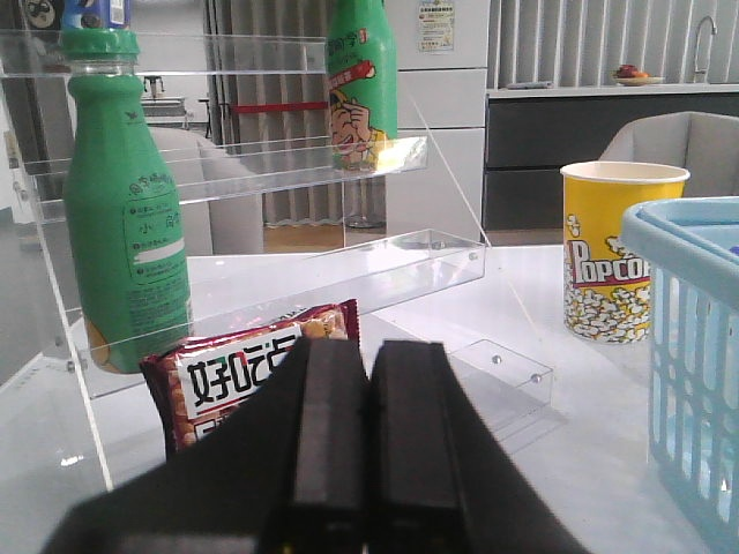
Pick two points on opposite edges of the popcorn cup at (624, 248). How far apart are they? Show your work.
Physical size ≈ 19.6 cm
Edge pixels: (624, 162), (624, 343)
Apparent size = 343 - 162 = 181 px
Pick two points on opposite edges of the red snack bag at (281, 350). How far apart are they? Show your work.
Physical size ≈ 13.9 cm
Edge pixels: (157, 406), (357, 317)
Apparent size = √((357 - 157)² + (406 - 317)²) = 219 px
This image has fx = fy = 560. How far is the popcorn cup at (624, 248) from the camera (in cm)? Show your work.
Depth = focal length × physical size / apparent size = 560 × 19.6 / 181 = 60.6 cm
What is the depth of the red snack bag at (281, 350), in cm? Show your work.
Depth = focal length × physical size / apparent size = 560 × 13.9 / 219 = 35.5 cm
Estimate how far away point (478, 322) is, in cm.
66.0
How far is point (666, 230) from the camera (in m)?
0.330
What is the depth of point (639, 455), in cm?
42.5
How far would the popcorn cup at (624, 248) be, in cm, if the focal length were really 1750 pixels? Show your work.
Depth = focal length × physical size / apparent size = 1750 × 19.6 / 181 = 189.5 cm
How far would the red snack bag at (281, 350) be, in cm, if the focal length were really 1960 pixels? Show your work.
Depth = focal length × physical size / apparent size = 1960 × 13.9 / 219 = 124.4 cm
